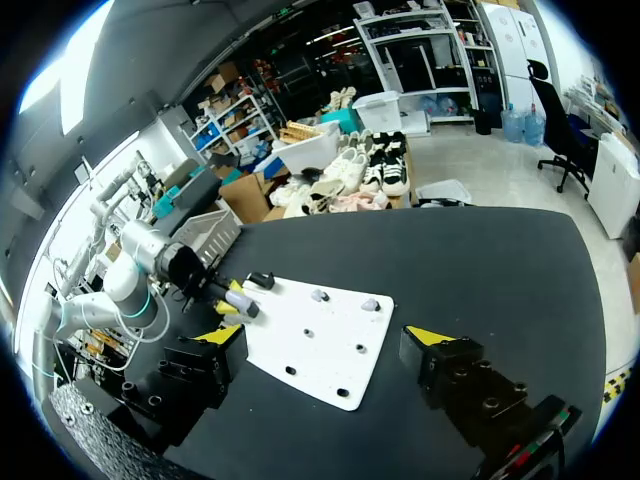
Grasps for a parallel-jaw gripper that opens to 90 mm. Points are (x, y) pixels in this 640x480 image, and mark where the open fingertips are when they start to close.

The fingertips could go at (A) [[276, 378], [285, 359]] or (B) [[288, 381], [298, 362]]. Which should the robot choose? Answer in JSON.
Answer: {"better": "B", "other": "misses"}

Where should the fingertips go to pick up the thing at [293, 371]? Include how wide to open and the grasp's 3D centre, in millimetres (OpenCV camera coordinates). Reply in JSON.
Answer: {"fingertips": [[287, 381], [297, 361]], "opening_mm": 32, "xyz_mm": [-43, 163, 251]}

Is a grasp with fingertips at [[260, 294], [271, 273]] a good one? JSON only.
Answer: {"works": true}

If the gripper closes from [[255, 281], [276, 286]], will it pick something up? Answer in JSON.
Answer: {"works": false, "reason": "finger_hits_object"}

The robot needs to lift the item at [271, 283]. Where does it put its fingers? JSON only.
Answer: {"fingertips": [[257, 297], [273, 270]]}

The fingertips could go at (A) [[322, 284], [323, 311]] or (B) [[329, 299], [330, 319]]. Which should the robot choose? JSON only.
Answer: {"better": "A", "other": "finger_hits_object"}

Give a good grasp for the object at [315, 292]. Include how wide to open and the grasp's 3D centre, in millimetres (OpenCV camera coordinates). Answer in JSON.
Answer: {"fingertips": [[319, 308], [324, 287]], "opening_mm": 37, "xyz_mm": [-4, 70, 313]}

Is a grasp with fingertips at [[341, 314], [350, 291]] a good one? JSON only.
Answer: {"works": false, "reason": "misses"}

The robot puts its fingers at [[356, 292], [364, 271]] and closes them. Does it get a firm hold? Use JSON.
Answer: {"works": false, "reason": "misses"}

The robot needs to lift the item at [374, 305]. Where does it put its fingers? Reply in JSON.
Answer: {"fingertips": [[365, 298], [377, 317]]}

